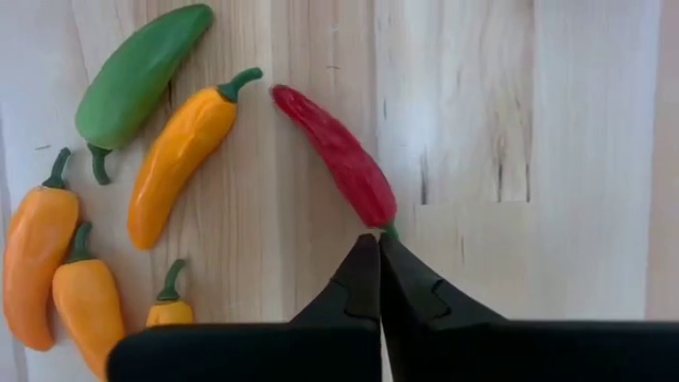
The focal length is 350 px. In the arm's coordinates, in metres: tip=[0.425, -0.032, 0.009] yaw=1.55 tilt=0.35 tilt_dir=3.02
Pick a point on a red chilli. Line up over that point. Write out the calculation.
Red chilli: at (362, 181)
Where the gripper would land: (373, 247)
Offset right in the image ≈ -0.004 m
Offset up in the image ≈ 0.022 m
Image right, in the arm's axes = (cos(yaw), sin(yaw)) = (cos(1.55), sin(1.55)) = (0.021, 1.000)
Image up, in the arm's axes = (-sin(yaw), cos(yaw)) = (-1.000, 0.021)
Move = offset right * image right + offset up * image up = -0.004 * (0.021, 1.000) + 0.022 * (-1.000, 0.021) = (-0.022, -0.004) m
New position = tip + move = (0.425, -0.032) + (-0.022, -0.004) = (0.403, -0.036) m
Length of the move = sqrt((-0.022)^2 + (-0.004)^2) = 0.022 m
Lined up already (within 0.02 m)? 0.022 >= 0.02, so no
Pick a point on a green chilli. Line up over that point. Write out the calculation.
Green chilli: at (121, 99)
Where the gripper would land: (373, 247)
Offset right in the image ≈ -0.076 m
Offset up in the image ≈ 0.046 m
Image right, in the arm's axes = (cos(yaw), sin(yaw)) = (cos(1.55), sin(1.55)) = (0.021, 1.000)
Image up, in the arm's axes = (-sin(yaw), cos(yaw)) = (-1.000, 0.021)
Move = offset right * image right + offset up * image up = -0.076 * (0.021, 1.000) + 0.046 * (-1.000, 0.021) = (-0.048, -0.075) m
New position = tip + move = (0.425, -0.032) + (-0.048, -0.075) = (0.377, -0.107) m
Length of the move = sqrt((-0.048)^2 + (-0.075)^2) = 0.089 m
Lined up already (within 0.02 m)? 0.089 >= 0.02, so no
